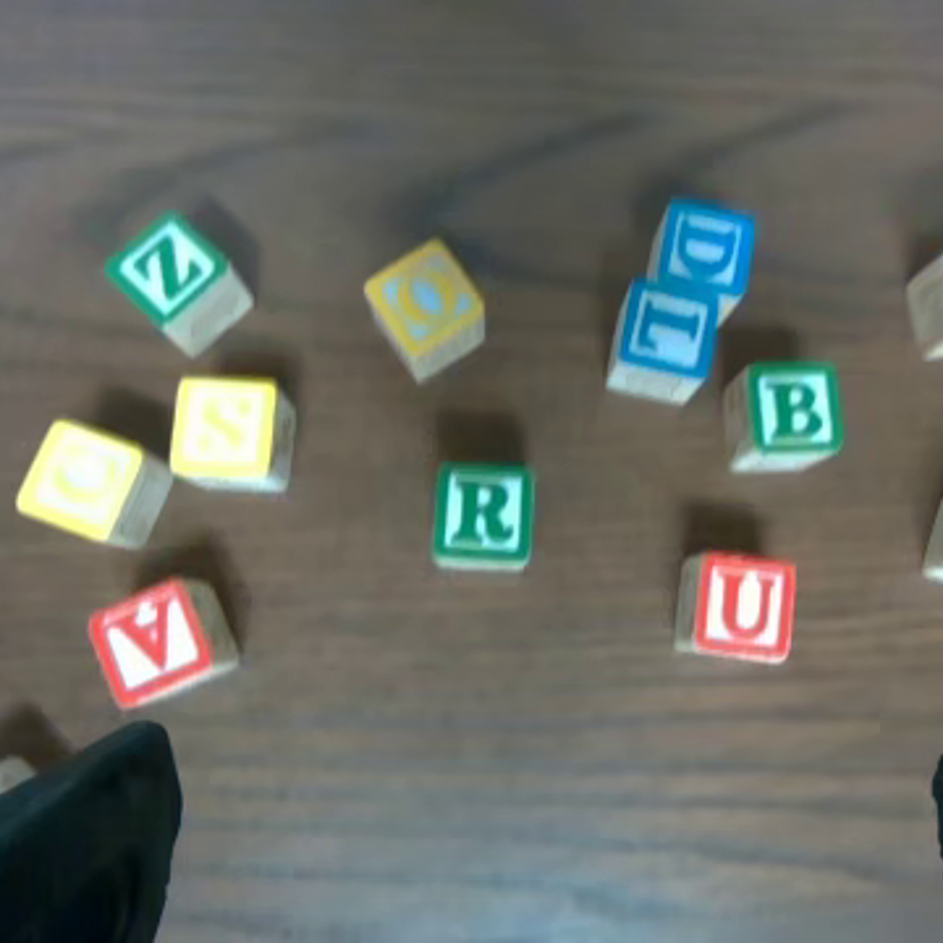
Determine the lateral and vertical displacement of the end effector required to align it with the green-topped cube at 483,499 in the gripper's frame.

Left 0.021 m, down 0.052 m

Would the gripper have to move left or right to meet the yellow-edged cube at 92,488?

Left

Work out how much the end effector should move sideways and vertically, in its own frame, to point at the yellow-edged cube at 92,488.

Left 0.138 m, down 0.045 m

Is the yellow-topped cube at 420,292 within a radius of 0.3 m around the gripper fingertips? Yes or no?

Yes

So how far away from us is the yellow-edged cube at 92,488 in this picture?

0.256 m

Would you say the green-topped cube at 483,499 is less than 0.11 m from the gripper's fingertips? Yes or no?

No

